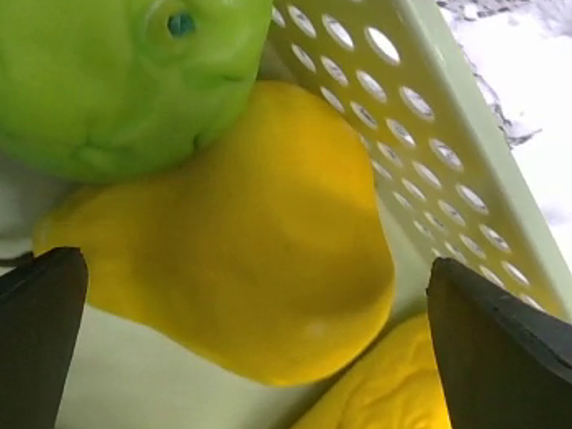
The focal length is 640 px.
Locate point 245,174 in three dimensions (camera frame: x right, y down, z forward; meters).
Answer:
(-0.009, -0.009, 0.139)

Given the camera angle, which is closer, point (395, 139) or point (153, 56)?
point (153, 56)

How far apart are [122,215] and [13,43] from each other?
6.0 centimetres

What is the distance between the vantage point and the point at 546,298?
155mm

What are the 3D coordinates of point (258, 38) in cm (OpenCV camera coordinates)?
(-0.5, -3.1, 11.3)

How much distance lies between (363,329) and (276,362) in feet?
0.070

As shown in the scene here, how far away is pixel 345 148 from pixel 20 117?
78mm

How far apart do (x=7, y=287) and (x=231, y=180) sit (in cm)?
4.9

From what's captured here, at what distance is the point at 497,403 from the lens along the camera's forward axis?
10.2 centimetres

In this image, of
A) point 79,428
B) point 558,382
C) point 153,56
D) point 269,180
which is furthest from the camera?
point 79,428

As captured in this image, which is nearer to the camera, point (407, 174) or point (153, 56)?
point (153, 56)

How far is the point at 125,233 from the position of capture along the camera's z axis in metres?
0.149

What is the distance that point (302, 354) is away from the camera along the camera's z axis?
0.141 m

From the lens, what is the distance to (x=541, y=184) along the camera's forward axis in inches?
9.98

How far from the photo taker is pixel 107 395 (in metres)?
0.208

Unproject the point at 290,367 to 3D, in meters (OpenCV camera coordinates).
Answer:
(0.001, 0.034, 0.143)

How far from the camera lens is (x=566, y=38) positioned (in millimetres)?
227

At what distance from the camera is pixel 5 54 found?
9.6 cm

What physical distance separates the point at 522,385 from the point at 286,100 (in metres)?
0.085

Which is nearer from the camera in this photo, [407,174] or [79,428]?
[407,174]

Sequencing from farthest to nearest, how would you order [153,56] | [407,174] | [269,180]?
[407,174] > [269,180] > [153,56]

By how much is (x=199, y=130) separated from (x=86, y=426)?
0.445ft

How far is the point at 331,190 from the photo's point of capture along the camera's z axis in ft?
0.480
